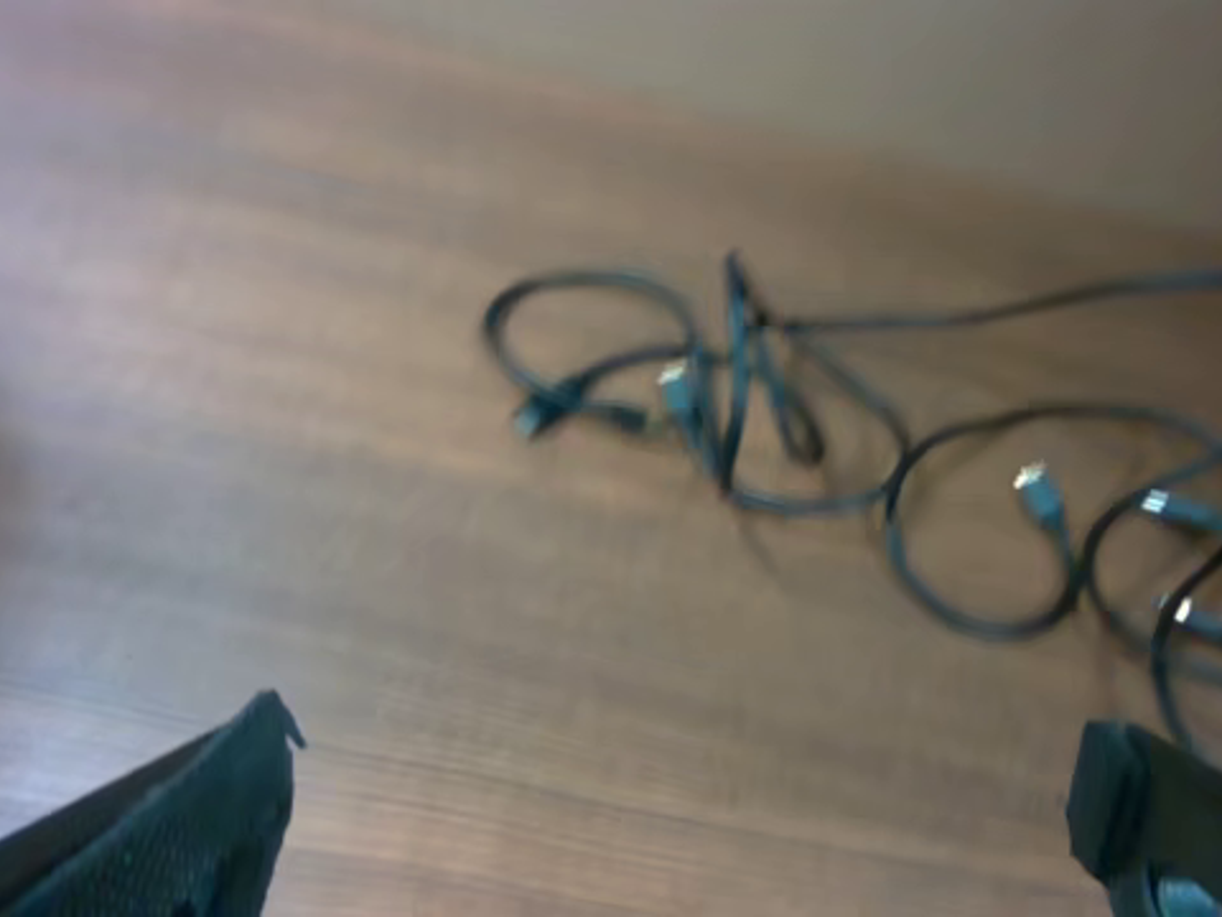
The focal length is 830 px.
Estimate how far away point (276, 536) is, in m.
0.315
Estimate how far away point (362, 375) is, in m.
0.378
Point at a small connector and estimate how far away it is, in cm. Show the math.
Pixel: (1034, 482)
Edges: (1024, 466), (1059, 531)
Size in the image = sqrt((1059 - 1024)^2 + (531 - 466)^2) = 74 px
Real size ≈ 3.8 cm
Distance = focal length * real size / size in the image = 830 * 3.8 / 74 = 42.6 cm
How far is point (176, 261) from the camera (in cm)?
40.2
